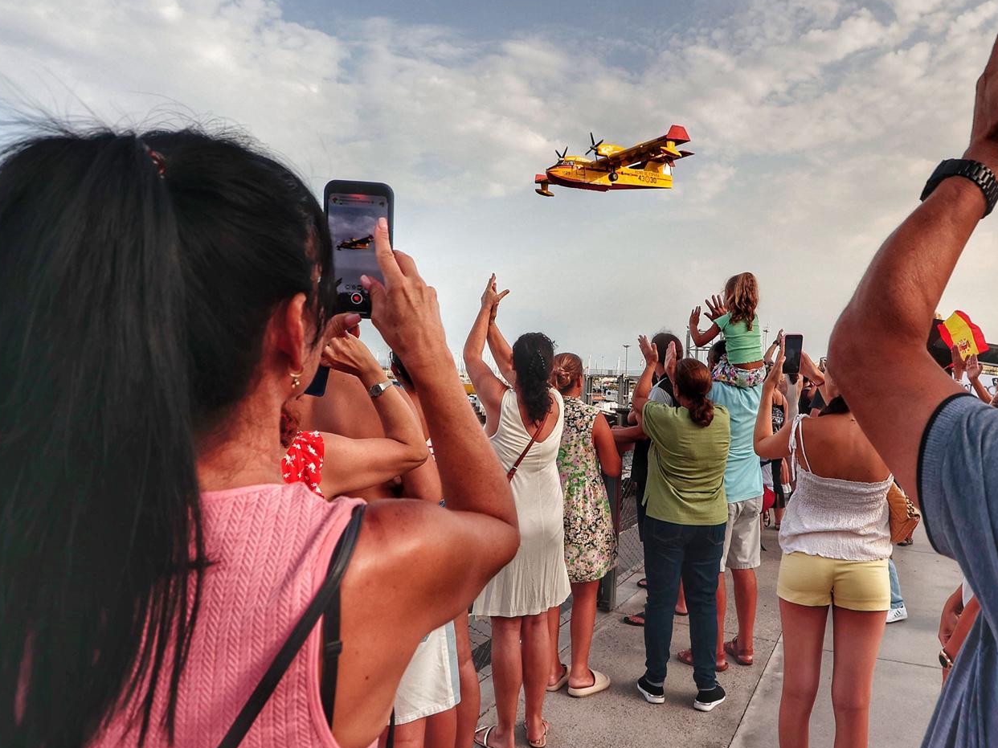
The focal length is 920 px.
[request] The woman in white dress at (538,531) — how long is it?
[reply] 1.699 m
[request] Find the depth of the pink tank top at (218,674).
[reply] 0.944 m
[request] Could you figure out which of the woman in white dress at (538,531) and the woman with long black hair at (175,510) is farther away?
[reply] The woman in white dress
